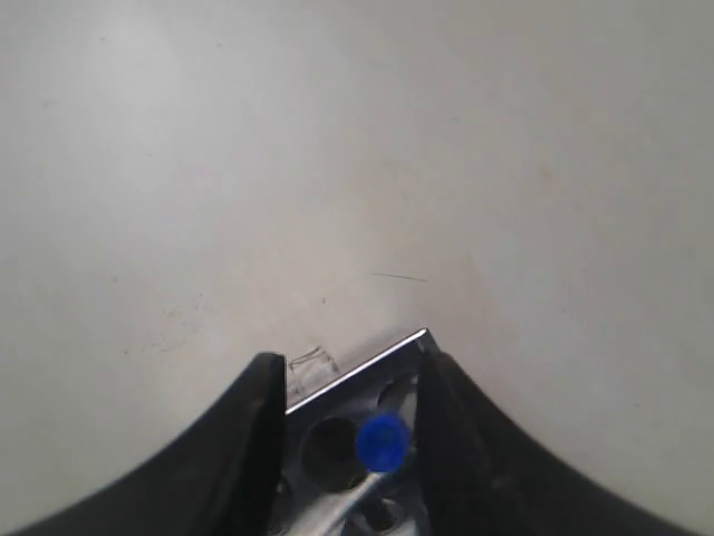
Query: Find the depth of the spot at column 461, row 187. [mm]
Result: 259 mm
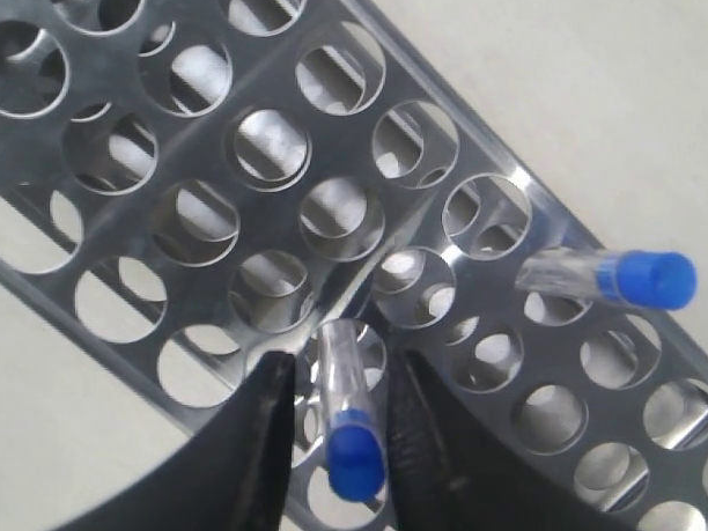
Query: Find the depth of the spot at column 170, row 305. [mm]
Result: 141 mm
